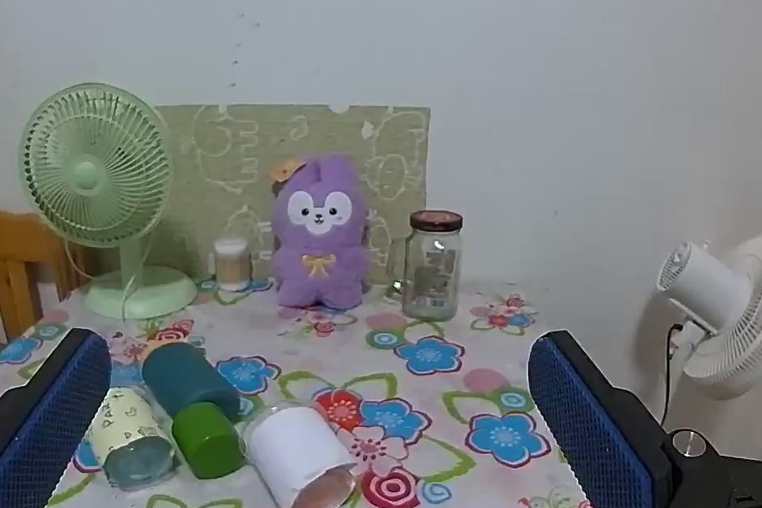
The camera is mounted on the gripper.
Q1. Real-world size check: the white-wrapped cup seen at (302, 462) or the purple plush, which is smaller?
a. the purple plush b. the white-wrapped cup
A1. b

Q2. The purple plush stays put while the white-wrapped cup seen at (302, 462) is moved to it. Is that move closer to the camera or farther from the camera?
a. closer b. farther
A2. b

Q3. So in this shot, is the white-wrapped cup seen at (302, 462) right or left of the green fan?
a. right b. left
A3. a

Q4. Along the horizontal axis of the image, is the green fan left or right of the purple plush?
a. left b. right
A4. a

Q5. Moving the green cup seen at (207, 437) so it sits at the green fan: farther from the camera, or closer to the camera?
a. closer b. farther
A5. b

Q6. in the photo, does the green cup seen at (207, 437) have to go down or up to get to the green fan?
a. down b. up
A6. b

Q7. Give the horizontal direction the green cup seen at (207, 437) has to move in to be centred in the image.
a. right b. left
A7. a

